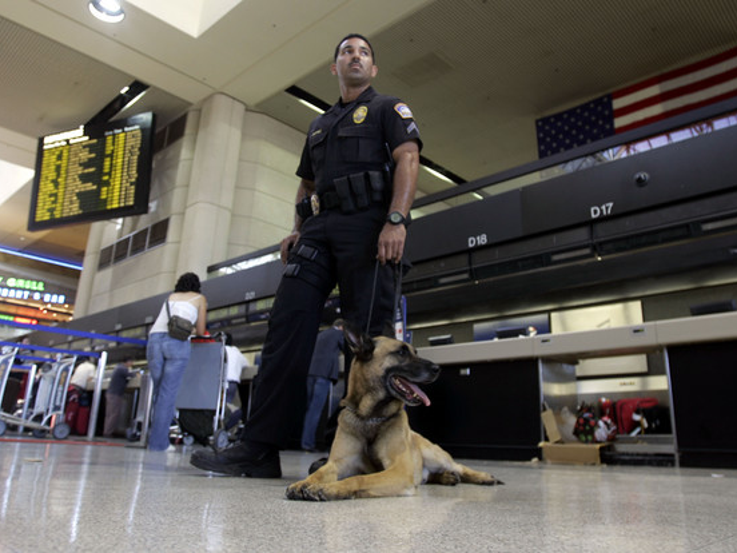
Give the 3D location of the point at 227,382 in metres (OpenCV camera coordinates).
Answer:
(-1.68, 1.27, 6.30)

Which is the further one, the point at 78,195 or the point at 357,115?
the point at 78,195

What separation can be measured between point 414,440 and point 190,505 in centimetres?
106

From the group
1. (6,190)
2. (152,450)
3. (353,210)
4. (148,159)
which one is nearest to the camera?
(353,210)

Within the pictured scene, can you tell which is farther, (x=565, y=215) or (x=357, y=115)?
(x=565, y=215)

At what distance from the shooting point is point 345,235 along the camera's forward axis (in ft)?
7.29

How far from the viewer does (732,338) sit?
333 cm

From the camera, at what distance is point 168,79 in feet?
32.9

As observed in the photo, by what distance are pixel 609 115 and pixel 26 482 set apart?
369 inches

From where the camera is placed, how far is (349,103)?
2.55 metres

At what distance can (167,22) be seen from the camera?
8373 millimetres

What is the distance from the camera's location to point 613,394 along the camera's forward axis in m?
5.81

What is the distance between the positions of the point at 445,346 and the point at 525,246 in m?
1.86

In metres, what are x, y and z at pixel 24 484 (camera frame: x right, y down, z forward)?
(-1.08, 0.65, 1.68)

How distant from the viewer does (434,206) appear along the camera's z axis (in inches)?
278

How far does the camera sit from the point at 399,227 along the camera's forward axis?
2.13 meters

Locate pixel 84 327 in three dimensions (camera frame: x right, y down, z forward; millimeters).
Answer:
(-6643, 1204, 12457)

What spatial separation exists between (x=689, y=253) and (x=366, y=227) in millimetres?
4980

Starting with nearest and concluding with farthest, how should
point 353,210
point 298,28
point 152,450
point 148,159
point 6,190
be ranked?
point 353,210 → point 152,450 → point 298,28 → point 148,159 → point 6,190

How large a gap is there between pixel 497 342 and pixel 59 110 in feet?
37.0

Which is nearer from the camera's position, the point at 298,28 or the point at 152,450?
the point at 152,450

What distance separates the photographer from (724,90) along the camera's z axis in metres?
7.39

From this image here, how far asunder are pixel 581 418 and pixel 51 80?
37.1ft
